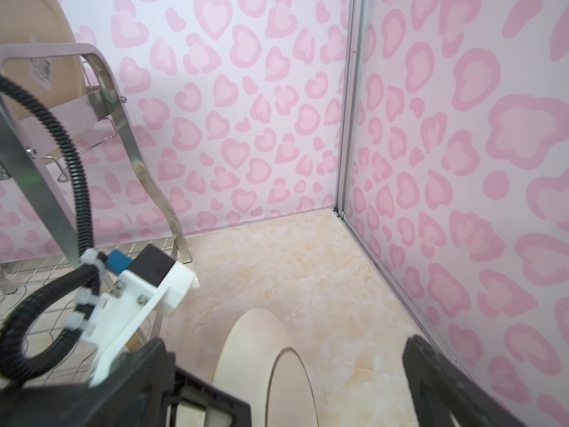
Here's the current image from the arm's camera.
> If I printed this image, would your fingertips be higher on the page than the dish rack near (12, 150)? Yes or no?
No.
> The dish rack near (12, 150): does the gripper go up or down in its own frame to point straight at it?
Move up.
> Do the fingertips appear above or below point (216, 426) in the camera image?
In the camera image, the fingertips are above point (216, 426).
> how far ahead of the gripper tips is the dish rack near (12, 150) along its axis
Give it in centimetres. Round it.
11 cm ahead.
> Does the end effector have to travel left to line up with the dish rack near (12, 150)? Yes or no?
Yes
